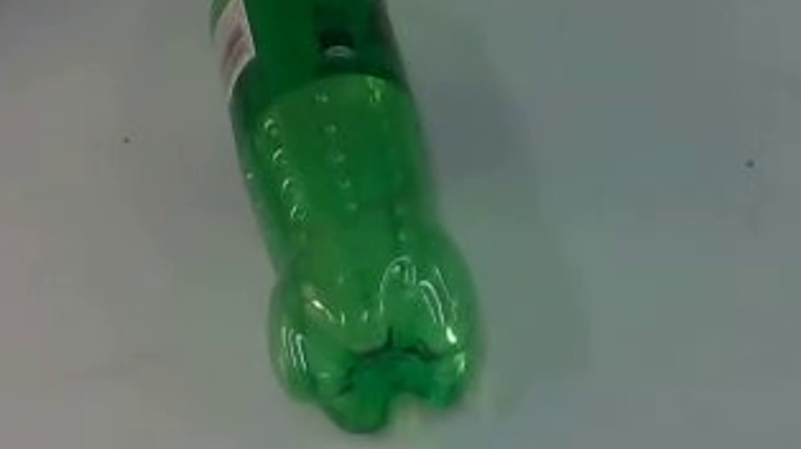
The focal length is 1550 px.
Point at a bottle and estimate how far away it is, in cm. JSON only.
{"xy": [373, 307], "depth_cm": 43.3}
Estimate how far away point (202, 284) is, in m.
0.505
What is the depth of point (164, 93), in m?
0.564
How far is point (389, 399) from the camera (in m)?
0.452
